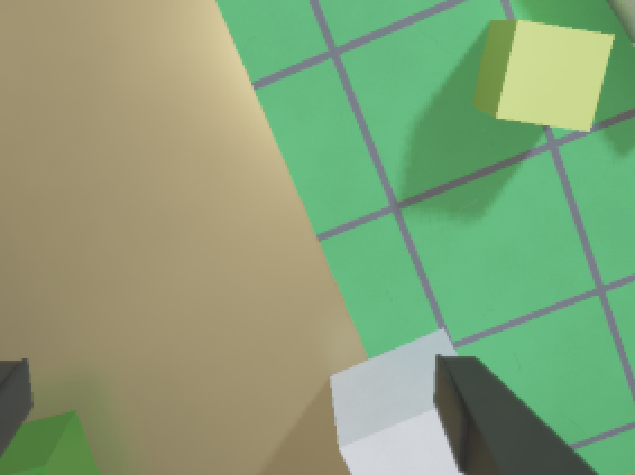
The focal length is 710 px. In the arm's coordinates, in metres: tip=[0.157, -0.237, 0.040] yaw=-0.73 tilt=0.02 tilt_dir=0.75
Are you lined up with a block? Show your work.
Block: at (402, 446)
Spot straight below the gripper: (261, 190)
Offset right in the image: about 0.045 m
Offset up in the image: about -0.073 m
Image right, in the arm's axes = (cos(yaw), sin(yaw)) = (cos(-0.73), sin(-0.73)) = (0.745, -0.667)
Image up, in the arm's axes = (-sin(yaw), cos(yaw)) = (0.667, 0.745)
Move = offset right * image right + offset up * image up = 0.045 * (0.745, -0.667) + (-0.073) * (0.667, 0.745) = (-0.015, -0.084) m
Goal = tip + move = (0.157, -0.237) + (-0.015, -0.084) = (0.142, -0.321) m
Length of the move = sqrt((-0.015)^2 + (-0.084)^2) = 0.085 m
Lined up (within 0.02 m)? 0.085 >= 0.02, so no
